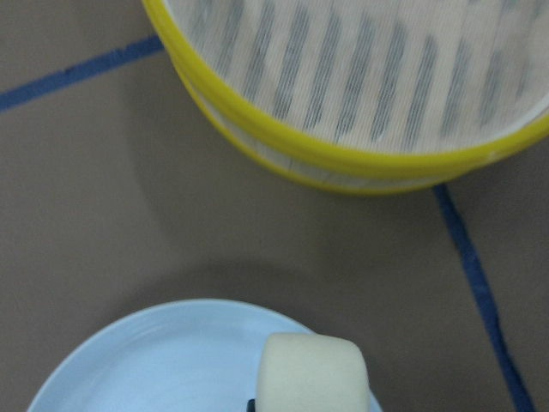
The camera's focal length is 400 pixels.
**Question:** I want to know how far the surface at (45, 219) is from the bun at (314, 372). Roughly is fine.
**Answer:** The actual distance between the surface at (45, 219) and the bun at (314, 372) is close to 7 inches.

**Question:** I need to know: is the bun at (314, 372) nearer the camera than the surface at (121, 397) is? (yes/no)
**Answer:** Yes.

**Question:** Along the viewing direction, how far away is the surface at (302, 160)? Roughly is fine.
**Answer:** Along the camera's viewing axis, the surface at (302, 160) is 7 inches out.

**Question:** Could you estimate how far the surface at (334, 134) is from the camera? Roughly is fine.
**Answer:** By my estimate, the surface at (334, 134) is 8 inches from the camera.

